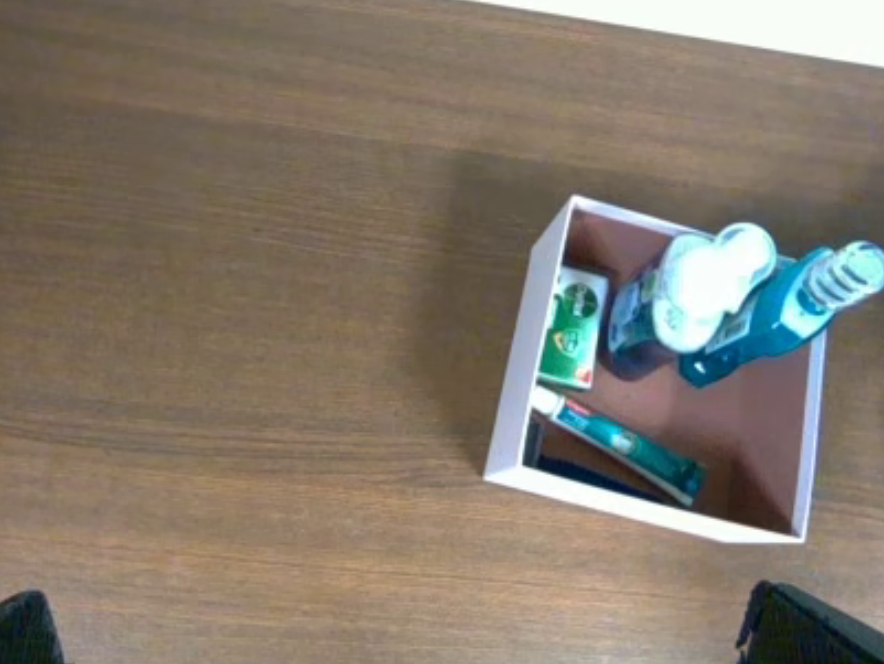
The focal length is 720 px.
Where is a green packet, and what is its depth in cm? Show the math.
Position in the image: (578, 294)
Edges: (563, 387), (585, 272)
Apparent span = √((585 - 563)² + (387 - 272)²) = 117 px
Actual span ≈ 9.1 cm
Distance = focal length · actual span / apparent span = 720 · 9.1 / 117 = 56.0 cm
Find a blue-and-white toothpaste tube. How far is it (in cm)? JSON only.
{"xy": [671, 470], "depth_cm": 53.2}
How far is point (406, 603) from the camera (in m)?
0.498
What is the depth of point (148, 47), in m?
0.573
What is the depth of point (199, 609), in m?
0.481
